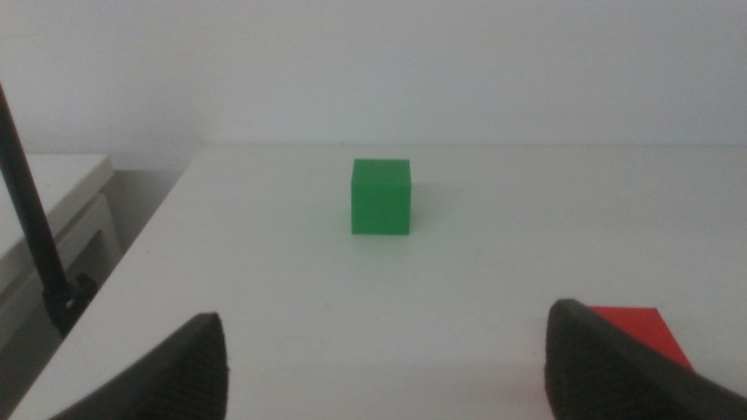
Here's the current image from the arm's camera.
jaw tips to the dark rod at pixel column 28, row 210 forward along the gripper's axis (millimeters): 288
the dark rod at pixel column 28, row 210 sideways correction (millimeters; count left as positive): 273
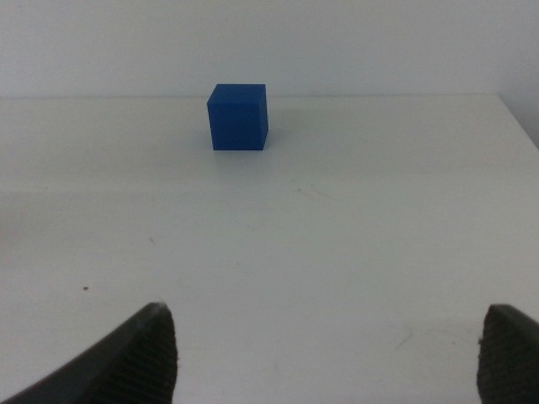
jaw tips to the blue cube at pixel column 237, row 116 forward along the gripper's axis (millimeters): 396
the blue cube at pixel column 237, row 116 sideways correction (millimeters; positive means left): 72
